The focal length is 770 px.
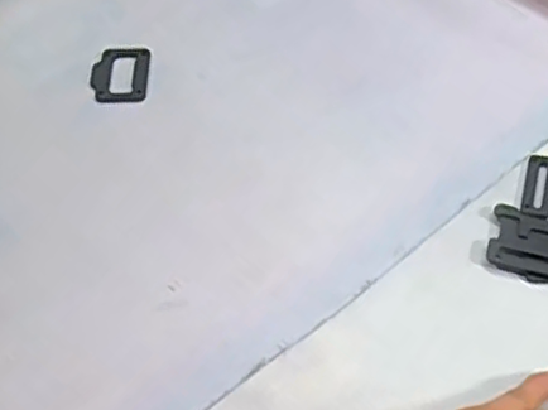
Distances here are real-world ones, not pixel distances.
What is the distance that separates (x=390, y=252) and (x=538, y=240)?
0.087 meters

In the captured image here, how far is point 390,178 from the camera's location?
1.573 feet

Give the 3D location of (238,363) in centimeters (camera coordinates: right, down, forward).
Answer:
(-1.9, 8.3, 39.9)

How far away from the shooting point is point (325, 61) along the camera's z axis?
0.560 metres

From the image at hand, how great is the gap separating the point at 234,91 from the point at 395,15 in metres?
0.151

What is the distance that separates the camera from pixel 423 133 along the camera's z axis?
50.6cm

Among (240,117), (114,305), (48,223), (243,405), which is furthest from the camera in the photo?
(240,117)

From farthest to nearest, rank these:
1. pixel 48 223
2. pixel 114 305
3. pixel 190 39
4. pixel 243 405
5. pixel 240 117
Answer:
pixel 190 39, pixel 240 117, pixel 48 223, pixel 114 305, pixel 243 405

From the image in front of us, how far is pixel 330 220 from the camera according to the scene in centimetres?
45.9

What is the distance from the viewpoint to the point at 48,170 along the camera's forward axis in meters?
0.501

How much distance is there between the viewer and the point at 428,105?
0.522 m

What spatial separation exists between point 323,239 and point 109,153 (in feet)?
0.522

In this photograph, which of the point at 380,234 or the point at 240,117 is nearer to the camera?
the point at 380,234

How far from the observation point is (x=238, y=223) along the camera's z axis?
0.465 meters

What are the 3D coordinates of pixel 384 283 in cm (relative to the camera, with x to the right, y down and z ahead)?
(6.2, 4.4, 43.0)

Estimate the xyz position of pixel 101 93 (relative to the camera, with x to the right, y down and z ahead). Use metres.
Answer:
(-0.118, -0.077, 0.537)

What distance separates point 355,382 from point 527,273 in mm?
121

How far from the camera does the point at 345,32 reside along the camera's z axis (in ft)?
1.907

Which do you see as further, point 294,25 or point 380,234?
point 294,25

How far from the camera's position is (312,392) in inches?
15.23

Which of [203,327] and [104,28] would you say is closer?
[203,327]

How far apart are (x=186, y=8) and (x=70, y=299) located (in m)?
0.273

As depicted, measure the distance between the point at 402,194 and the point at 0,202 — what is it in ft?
0.809
